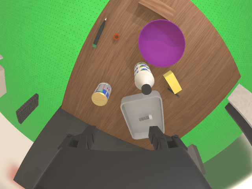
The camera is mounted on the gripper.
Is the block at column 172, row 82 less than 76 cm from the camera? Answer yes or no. yes
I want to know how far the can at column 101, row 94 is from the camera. 44.5 cm
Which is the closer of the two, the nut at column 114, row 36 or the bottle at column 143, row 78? the bottle
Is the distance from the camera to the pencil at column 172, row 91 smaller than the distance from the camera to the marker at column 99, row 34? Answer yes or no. no
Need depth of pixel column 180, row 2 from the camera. 31.0 cm
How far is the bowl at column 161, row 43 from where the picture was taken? 41.8 cm
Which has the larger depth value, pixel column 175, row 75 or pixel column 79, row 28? pixel column 79, row 28
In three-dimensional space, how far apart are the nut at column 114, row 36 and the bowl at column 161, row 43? 20.5 cm
